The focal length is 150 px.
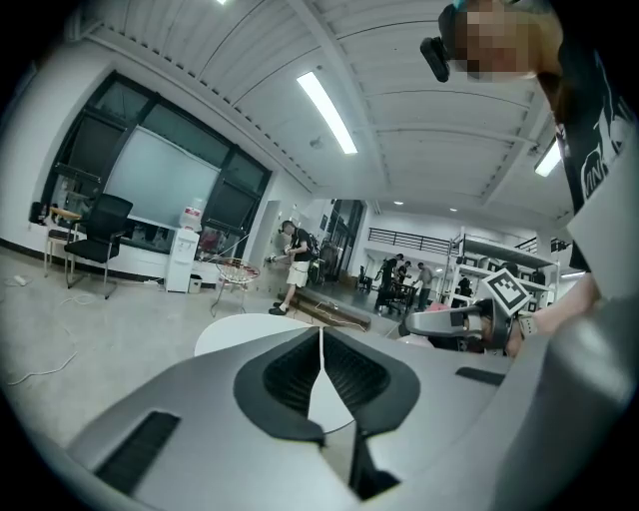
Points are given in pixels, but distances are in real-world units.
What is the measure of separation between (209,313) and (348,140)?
2730 millimetres

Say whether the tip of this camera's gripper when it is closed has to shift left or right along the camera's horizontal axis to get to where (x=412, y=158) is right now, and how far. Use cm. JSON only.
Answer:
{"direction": "right", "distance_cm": 144.0}

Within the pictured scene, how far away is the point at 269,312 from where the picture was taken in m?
2.146

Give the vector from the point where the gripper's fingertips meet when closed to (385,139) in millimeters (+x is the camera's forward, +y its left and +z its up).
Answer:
(1674, -931, 1738)

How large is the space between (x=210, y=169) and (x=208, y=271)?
69.55 inches

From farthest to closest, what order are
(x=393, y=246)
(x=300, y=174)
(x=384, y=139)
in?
(x=393, y=246)
(x=300, y=174)
(x=384, y=139)

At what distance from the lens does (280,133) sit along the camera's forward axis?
86.86 inches

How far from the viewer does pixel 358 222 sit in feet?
16.572

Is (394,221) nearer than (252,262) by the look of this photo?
No

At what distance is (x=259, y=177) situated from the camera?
9.670ft

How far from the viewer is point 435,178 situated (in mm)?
2119

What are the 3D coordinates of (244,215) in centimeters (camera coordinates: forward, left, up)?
(283.7, 157.2, 81.2)

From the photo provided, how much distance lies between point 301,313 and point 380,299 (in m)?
2.237

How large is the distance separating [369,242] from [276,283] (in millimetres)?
3468

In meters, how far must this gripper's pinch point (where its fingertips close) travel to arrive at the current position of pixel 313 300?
2.949

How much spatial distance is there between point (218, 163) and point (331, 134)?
2.033 meters

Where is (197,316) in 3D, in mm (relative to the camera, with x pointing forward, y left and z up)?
(1323, 1368, -687)

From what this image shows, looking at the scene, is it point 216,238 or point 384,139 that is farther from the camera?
point 216,238

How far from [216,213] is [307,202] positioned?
7.255 feet

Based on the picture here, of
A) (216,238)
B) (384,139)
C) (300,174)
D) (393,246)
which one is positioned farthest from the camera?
(393,246)

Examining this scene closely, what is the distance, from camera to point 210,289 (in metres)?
2.093

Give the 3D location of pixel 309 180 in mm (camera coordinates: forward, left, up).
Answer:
(3602, 310, 1901)

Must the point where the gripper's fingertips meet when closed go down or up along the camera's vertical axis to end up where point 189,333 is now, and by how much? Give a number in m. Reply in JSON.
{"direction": "down", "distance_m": 0.670}

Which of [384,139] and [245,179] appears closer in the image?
[384,139]

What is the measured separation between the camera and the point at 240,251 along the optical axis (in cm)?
291.2

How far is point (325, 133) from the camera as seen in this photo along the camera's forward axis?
6.635 ft

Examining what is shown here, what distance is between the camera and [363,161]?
7.988ft
